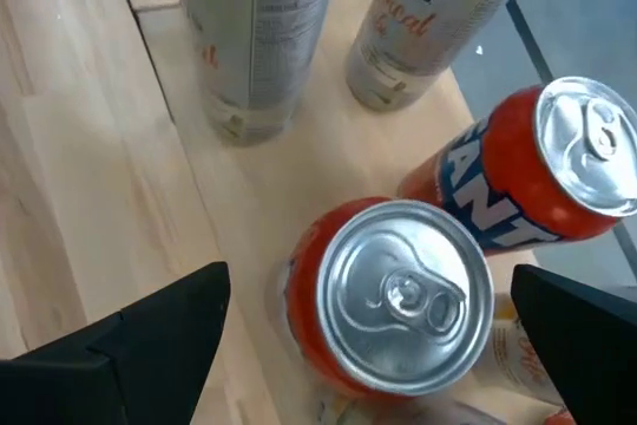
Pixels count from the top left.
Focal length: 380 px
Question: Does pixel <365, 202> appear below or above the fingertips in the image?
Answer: above

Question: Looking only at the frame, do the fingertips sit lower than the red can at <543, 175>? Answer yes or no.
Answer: yes

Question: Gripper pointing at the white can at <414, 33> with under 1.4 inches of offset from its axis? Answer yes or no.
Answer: no

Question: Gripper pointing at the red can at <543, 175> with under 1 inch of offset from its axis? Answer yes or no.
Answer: no

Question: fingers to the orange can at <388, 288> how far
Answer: 0.2 inches

